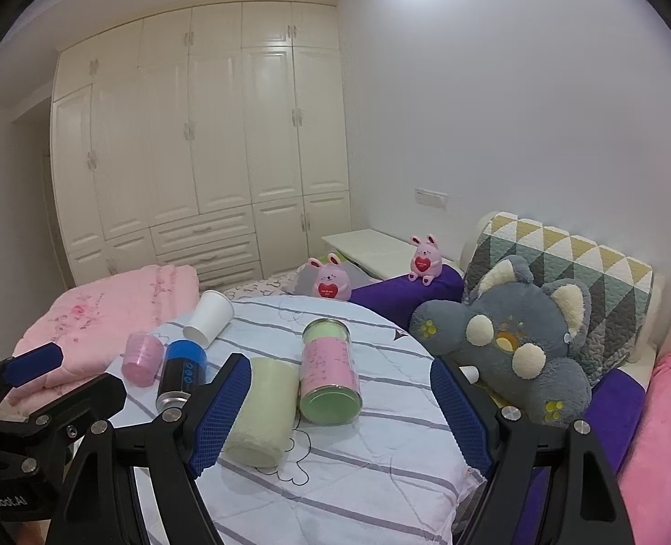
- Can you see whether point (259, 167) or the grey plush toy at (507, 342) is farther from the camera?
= point (259, 167)
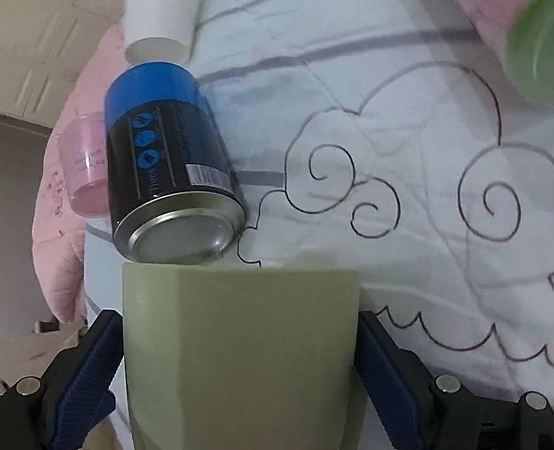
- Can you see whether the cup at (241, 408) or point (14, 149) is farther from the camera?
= point (14, 149)
